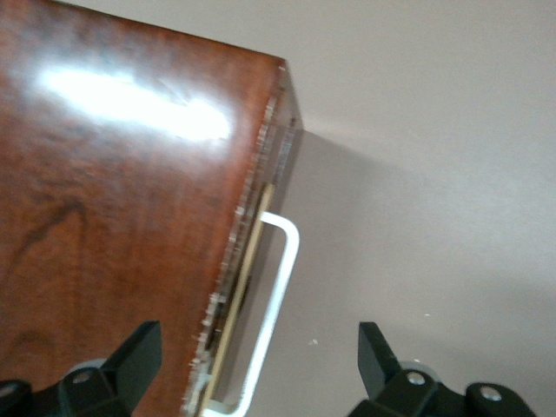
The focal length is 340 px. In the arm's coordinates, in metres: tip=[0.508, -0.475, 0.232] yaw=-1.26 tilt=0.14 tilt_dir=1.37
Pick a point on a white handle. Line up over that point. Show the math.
White handle: pixel (288, 262)
Spot straight below the gripper: (281, 292)
Error right in the image ~ 0.006 m
Error up in the image ~ 0.022 m
Image right, in the arm's axes = (cos(yaw), sin(yaw)) = (cos(-1.26), sin(-1.26)) = (0.306, -0.952)
Image up, in the arm's axes = (-sin(yaw), cos(yaw)) = (0.952, 0.306)
Move = error right * image right + error up * image up = 0.006 * (0.306, -0.952) + 0.022 * (0.952, 0.306) = (0.023, 0.001) m
New position = tip + move = (0.508, -0.475) + (0.023, 0.001) = (0.531, -0.474) m
Length of the move = sqrt(0.023**2 + 0.001**2) = 0.023 m
Lined up already (within 0.02 m)? 0.023 >= 0.02, so no
